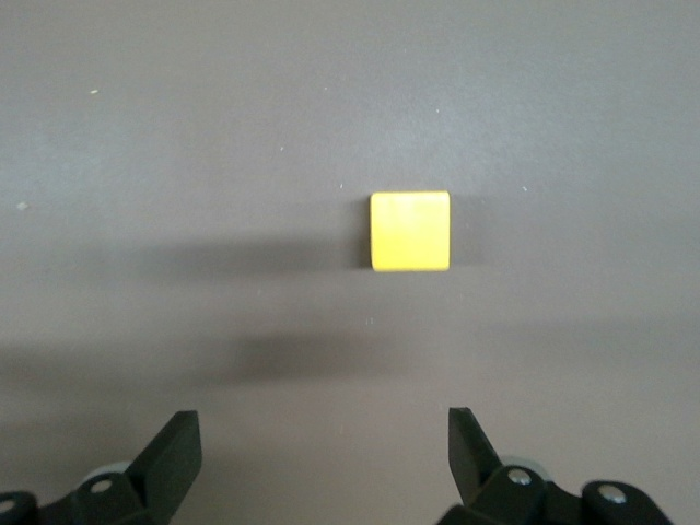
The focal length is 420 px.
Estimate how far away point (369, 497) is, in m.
0.344
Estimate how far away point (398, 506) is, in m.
0.345
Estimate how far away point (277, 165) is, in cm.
30.8
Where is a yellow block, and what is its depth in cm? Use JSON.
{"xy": [409, 219], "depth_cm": 26.3}
